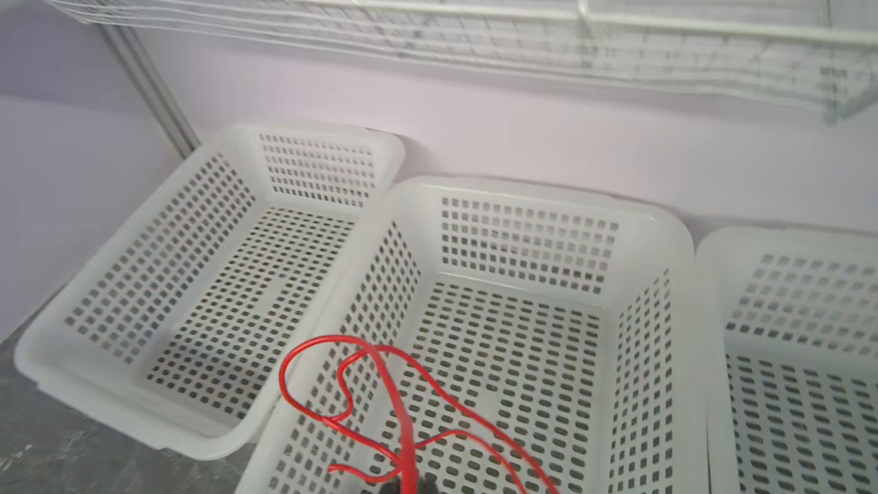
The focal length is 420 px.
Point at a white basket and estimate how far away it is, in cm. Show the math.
Location: (159, 341)
Opposite edges: (116, 429), (276, 126)
Apparent size = sqrt((276 - 116)^2 + (429 - 126)^2) = 343 px
True size: about 35.6 cm
Distance = focal length * true size / apparent size = 420 * 35.6 / 343 = 43.6 cm
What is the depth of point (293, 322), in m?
0.47
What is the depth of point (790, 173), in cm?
32.2
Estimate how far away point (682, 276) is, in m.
0.31
